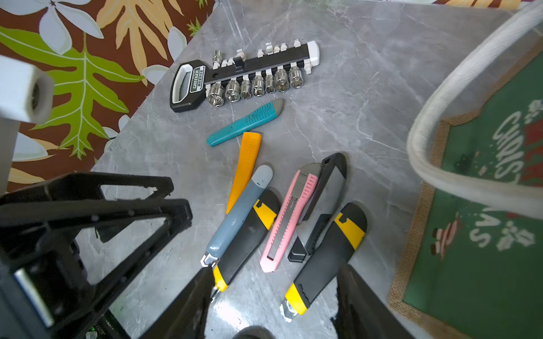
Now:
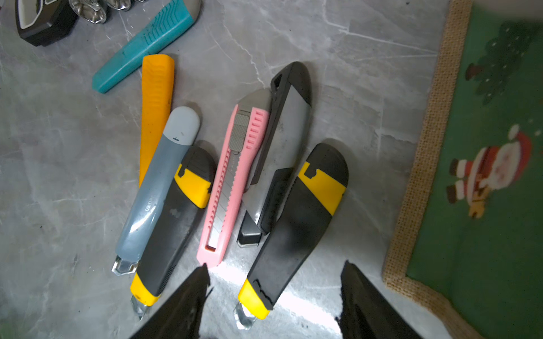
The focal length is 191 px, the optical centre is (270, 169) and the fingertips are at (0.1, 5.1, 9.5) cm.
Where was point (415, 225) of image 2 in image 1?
[409, 267]
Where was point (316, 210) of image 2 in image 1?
[344, 244]
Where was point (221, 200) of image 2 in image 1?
[281, 227]
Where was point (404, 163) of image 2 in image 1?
[404, 225]
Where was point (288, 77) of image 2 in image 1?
[334, 160]
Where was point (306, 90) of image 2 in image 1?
[344, 169]
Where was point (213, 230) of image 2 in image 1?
[273, 246]
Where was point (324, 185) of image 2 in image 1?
[351, 229]
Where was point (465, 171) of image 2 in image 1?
[441, 236]
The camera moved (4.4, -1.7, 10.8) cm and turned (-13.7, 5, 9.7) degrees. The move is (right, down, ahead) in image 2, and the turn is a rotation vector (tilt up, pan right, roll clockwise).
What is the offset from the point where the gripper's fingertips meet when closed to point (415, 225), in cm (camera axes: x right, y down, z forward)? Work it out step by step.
Same point in image 1: (409, 267)
Lens distortion: small, but non-square pixels can throw off triangulation
Depth by eye ≈ 14.5 cm
Right of the camera ≈ 11.0 cm
Down from the camera ≈ 4.0 cm
Offset = (right, down, depth) - fingertips = (11.0, 4.0, 14.5) - (0.1, 5.1, 9.5) = (10.9, -1.1, 5.0) cm
If I closed now, would that point be between the fingertips? no
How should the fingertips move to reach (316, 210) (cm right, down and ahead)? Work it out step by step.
Same point in image 1: (344, 244)
Lens distortion: small, but non-square pixels can throw off triangulation
Depth by eye ≈ 15.0 cm
Right of the camera ≈ 3.6 cm
Down from the camera ≈ 3.0 cm
Offset = (right, down, depth) - fingertips = (3.6, 3.0, 15.0) - (0.1, 5.1, 9.5) = (3.5, -2.1, 5.5) cm
If I closed now, would that point be between the fingertips? no
